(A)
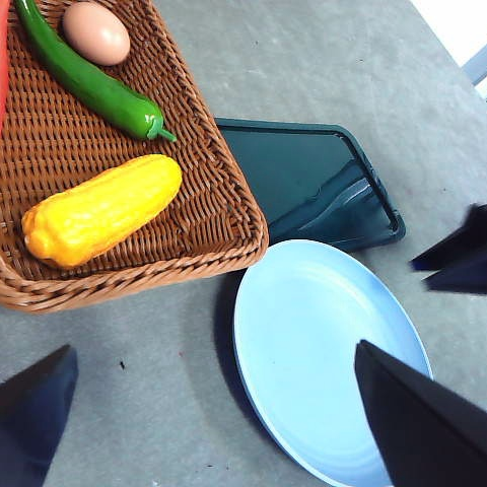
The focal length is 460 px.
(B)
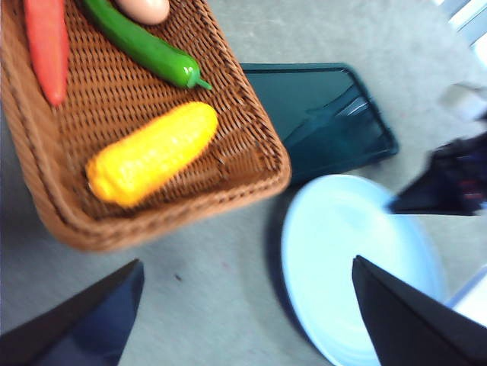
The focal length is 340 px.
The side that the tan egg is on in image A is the left.
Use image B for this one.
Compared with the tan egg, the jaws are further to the right in the image.
